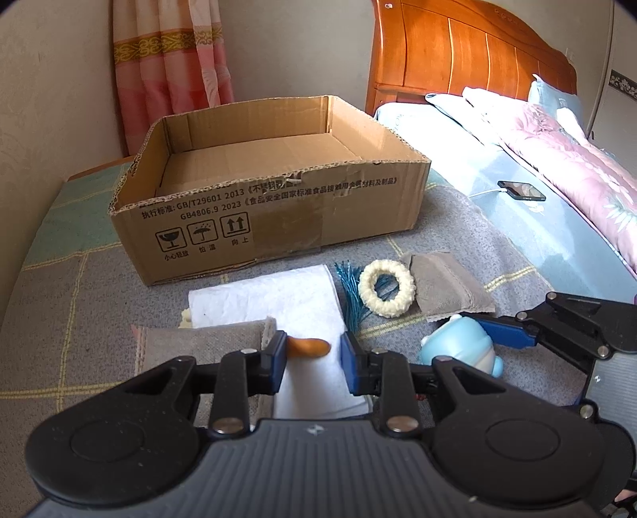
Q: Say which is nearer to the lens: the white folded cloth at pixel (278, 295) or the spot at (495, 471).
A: The spot at (495, 471)
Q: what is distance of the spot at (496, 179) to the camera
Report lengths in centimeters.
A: Around 64 cm
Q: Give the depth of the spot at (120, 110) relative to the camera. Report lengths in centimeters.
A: Around 61 cm
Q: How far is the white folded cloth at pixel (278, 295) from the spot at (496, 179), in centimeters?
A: Around 71 cm
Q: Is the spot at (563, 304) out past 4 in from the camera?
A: Yes
